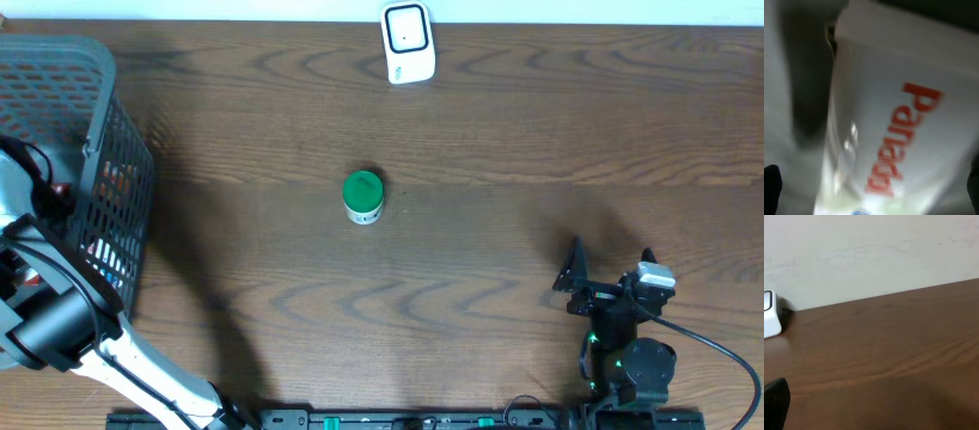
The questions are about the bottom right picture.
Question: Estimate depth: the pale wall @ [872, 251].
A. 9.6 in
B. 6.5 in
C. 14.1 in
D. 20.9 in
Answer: D

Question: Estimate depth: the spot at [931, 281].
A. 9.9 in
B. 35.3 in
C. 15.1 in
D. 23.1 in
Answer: D

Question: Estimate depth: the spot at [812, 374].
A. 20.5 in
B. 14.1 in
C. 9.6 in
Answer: B

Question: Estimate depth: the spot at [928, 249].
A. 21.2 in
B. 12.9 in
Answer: A

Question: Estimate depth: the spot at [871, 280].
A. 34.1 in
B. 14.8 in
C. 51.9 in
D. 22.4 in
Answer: D

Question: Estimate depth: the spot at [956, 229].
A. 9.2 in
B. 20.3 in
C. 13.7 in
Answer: B

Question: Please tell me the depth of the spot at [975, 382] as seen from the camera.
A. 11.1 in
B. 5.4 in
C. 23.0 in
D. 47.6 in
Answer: A

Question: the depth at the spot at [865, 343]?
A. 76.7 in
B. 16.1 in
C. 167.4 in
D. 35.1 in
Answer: B

